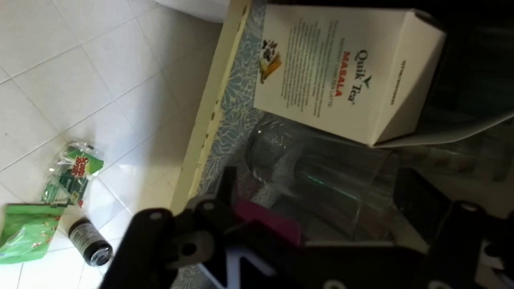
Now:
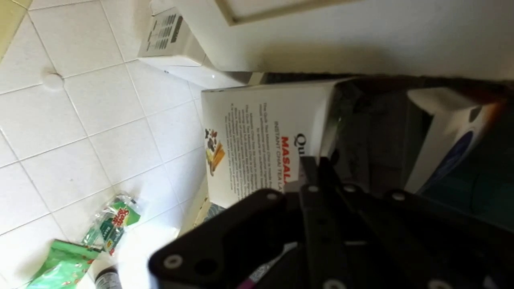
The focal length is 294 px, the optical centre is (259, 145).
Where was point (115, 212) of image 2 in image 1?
[72, 163]
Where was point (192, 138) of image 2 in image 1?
[143, 65]
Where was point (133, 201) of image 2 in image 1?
[90, 147]
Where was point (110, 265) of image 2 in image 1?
[81, 217]
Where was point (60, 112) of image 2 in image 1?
out of view
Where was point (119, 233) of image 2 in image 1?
[82, 184]
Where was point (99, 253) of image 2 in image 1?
[65, 208]
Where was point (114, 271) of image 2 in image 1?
[87, 222]
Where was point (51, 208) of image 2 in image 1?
out of view
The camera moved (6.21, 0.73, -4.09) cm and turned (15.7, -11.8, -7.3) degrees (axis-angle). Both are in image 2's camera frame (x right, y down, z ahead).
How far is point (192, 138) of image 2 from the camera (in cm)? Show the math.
Same point in image 1: (143, 65)
Lens distortion: small
Without the rotation = (143, 65) rotated by (-15.7, 11.8, 7.3) degrees = (217, 140)
Parallax in x = 217 - 192 = 25 px
Pixels from centre = 217 - 259 = -42 px
Depth = (focal length * move right - pixels from centre * move ahead) / parallax = (294 * 6.21 - (-42) * (-4.09)) / 25 = (1825.74 - 171.78) / 25 = 1653.96 / 25 = 66.2 cm
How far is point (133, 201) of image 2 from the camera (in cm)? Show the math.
Same point in image 1: (90, 147)
Lens distortion: small
Without the rotation = (90, 147) rotated by (-15.7, 11.8, 7.3) degrees = (156, 209)
Parallax in x = 156 - 133 = 23 px
Pixels from centre = 156 - 259 = -103 px
Depth = (focal length * move right - pixels from centre * move ahead) / parallax = (294 * 6.21 - (-103) * (-4.09)) / 23 = (1825.74 - 421.27) / 23 = 1404.47 / 23 = 61.1 cm
